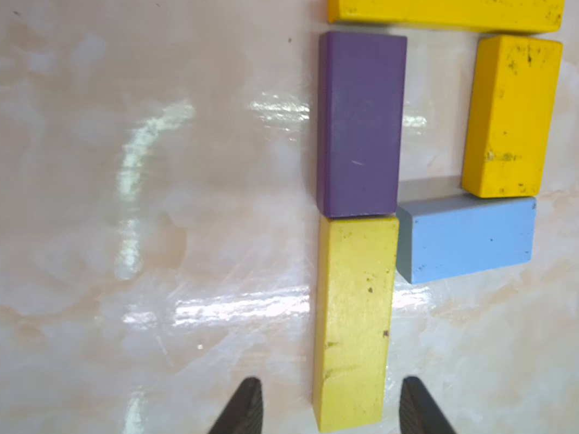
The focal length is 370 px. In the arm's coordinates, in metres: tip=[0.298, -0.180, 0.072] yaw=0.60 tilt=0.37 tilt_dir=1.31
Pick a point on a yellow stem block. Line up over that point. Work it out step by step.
Yellow stem block: pixel (351, 319)
Spot straight below the gripper: (294, 284)
Offset right in the picture ≈ 0.021 m
Offset up in the picture ≈ -0.011 m
Picture right, in the arm's axes = (cos(yaw), sin(yaw)) = (cos(0.60), sin(0.60)) = (0.825, 0.565)
Picture up, in the arm's axes = (-sin(yaw), cos(yaw)) = (-0.565, 0.825)
Move = offset right × picture right + offset up × picture up = 0.021 × (0.825, 0.565) + (-0.011) × (-0.565, 0.825) = (0.024, 0.003) m
New position = tip + move = (0.298, -0.180) + (0.024, 0.003) = (0.322, -0.177) m
Distance to move = √(0.024² + 0.003²) = 0.024 m
Lined up before the move (within 0.02 m)? 0.024 ≥ 0.02, so no
